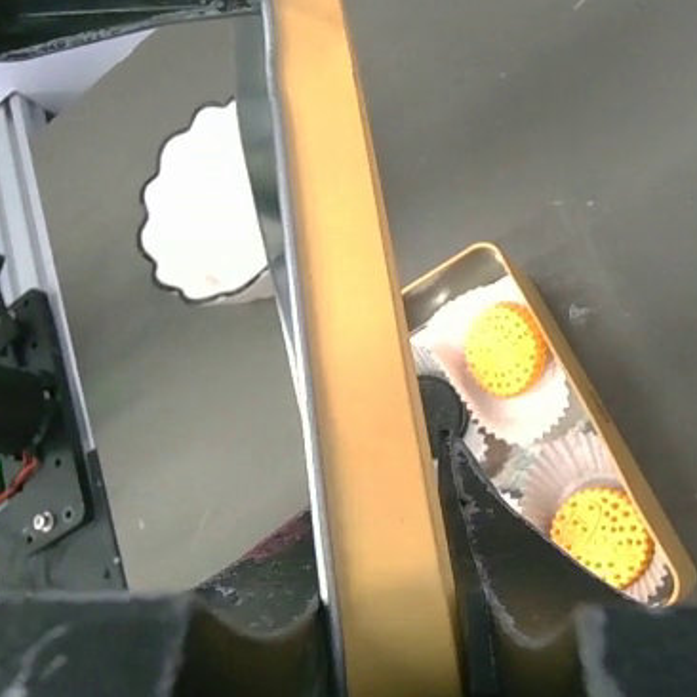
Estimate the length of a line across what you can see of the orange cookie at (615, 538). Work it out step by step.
Physical span ~ 4.6 cm
Edge pixels: (567, 498), (646, 564)
Span in the image = sqrt((646 - 567)**2 + (564 - 498)**2) = 103 px
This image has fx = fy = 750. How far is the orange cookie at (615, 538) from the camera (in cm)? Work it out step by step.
Depth = focal length * physical span / span in the image = 750 * 4.6 / 103 = 33.5 cm
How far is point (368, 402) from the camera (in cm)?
8.6
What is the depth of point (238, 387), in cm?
48.4
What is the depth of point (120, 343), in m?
0.54
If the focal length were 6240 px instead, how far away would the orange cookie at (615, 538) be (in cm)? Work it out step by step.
Depth = focal length * physical span / span in the image = 6240 * 4.6 / 103 = 278.7 cm
